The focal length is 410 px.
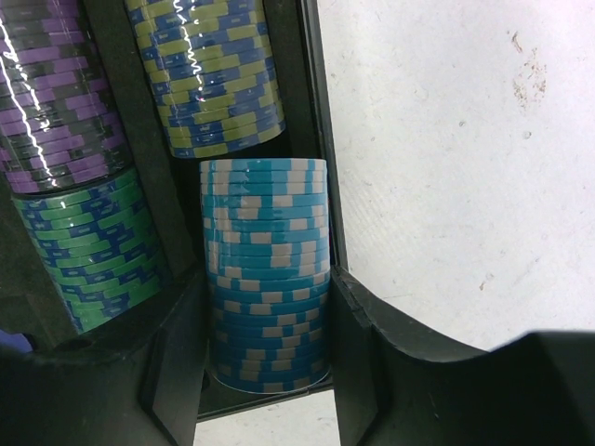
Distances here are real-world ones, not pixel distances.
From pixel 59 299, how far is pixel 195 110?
90mm

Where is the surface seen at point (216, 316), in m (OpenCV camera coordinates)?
(-0.025, 0.028, 0.121)

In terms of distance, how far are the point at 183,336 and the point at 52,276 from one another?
0.201 feet

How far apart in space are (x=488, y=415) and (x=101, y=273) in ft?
0.381

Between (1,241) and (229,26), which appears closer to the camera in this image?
(229,26)

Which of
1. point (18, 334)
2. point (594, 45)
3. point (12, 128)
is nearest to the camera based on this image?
point (12, 128)

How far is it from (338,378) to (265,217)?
52 millimetres

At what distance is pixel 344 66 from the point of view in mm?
183

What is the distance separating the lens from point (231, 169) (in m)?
0.110

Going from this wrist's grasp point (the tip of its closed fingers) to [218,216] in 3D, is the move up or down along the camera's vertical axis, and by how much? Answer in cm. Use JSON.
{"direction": "up", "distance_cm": 2.0}

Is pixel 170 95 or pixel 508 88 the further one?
pixel 508 88

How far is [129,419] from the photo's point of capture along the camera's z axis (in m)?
0.063

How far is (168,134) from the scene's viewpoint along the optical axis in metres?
0.123

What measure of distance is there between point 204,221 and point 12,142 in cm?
5.7

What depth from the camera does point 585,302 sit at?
0.274m

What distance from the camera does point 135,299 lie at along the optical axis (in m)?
0.134

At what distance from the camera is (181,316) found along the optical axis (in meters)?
0.097

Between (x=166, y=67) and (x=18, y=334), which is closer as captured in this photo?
(x=166, y=67)

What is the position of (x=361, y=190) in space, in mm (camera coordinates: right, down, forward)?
(32, -16, 210)

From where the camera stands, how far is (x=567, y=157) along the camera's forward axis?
0.739ft

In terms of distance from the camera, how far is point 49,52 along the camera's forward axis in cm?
10.2

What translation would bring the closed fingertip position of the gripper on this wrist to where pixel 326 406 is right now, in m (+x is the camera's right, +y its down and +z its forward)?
(0.030, 0.104, 0.119)

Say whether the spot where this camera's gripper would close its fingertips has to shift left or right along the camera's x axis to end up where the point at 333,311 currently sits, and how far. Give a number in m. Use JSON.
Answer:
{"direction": "right", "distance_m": 0.022}

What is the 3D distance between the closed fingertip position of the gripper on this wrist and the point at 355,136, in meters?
0.086

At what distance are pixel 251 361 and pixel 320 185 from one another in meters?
0.055

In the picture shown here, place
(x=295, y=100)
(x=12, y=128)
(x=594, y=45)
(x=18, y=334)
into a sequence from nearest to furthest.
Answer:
(x=12, y=128) → (x=295, y=100) → (x=18, y=334) → (x=594, y=45)

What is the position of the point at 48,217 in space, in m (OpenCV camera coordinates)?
(-0.074, -0.002, 0.115)
